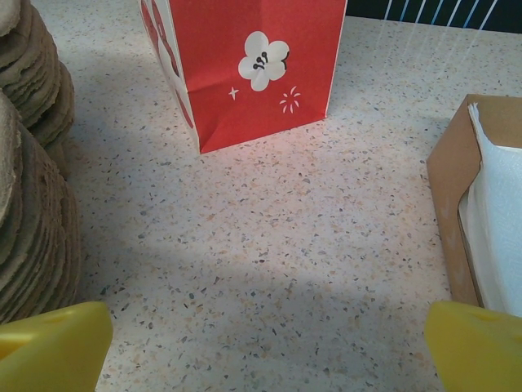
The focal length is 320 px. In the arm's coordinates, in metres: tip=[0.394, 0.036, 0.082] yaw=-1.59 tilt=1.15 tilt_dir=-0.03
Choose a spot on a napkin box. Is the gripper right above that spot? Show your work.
Napkin box: at (481, 188)
Where the gripper would land: (260, 371)
Offset right in the image ≈ 0.106 m
Offset up in the image ≈ 0.070 m
Image right, in the arm's axes = (cos(yaw), sin(yaw)) = (cos(-1.59), sin(-1.59)) = (-0.019, -1.000)
Image up, in the arm's axes = (-sin(yaw), cos(yaw)) = (1.000, -0.019)
Move = offset right × image right + offset up × image up = 0.106 × (-0.019, -1.000) + 0.070 × (1.000, -0.019) = (0.068, -0.107) m
Target = tip + move = (0.394, 0.036) + (0.068, -0.107) = (0.462, -0.071) m
Length of the move = √(0.068² + (-0.107)²) = 0.127 m
Lined up (within 0.02 m)? 0.127 ≥ 0.02, so no
